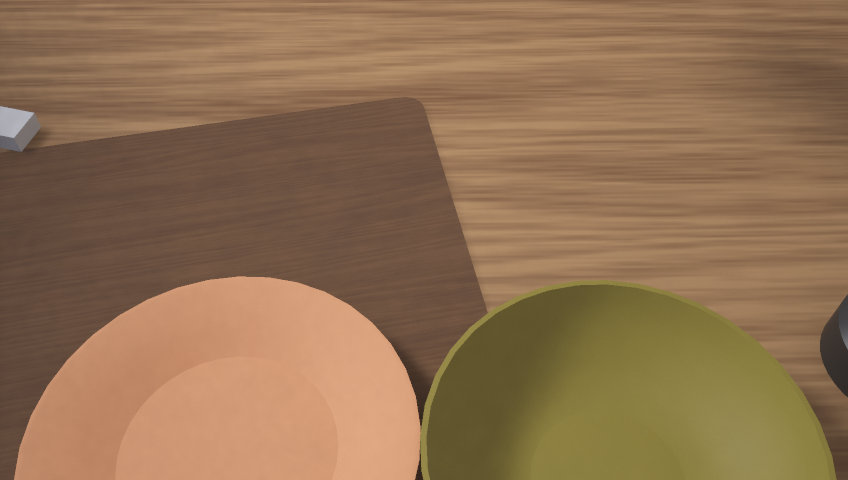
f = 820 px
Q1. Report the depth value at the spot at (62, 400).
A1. 433 mm.

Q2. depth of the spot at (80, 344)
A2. 475 mm.

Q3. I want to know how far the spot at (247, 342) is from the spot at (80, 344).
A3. 98 mm.

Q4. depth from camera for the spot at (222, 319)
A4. 472 mm.

